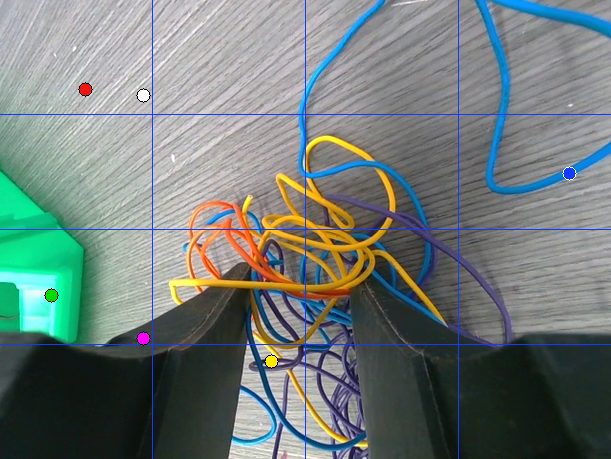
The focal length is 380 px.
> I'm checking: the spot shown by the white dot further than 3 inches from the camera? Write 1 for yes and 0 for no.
1
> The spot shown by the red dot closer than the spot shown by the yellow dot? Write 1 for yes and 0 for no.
0
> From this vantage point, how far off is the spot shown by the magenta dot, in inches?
The camera is separated from the spot shown by the magenta dot by 3.0 inches.
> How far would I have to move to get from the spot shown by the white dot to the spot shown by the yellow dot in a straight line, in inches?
Measured point to point, the spot shown by the white dot and the spot shown by the yellow dot are 5.8 inches apart.
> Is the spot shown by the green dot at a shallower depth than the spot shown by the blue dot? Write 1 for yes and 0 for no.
0
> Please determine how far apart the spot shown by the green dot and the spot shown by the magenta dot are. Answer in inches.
The segment joining the spot shown by the green dot and the spot shown by the magenta dot has a length of 8.2 inches.
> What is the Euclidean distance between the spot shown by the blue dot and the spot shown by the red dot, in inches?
A string stretched from the spot shown by the blue dot to the spot shown by the red dot would measure 9.3 inches.
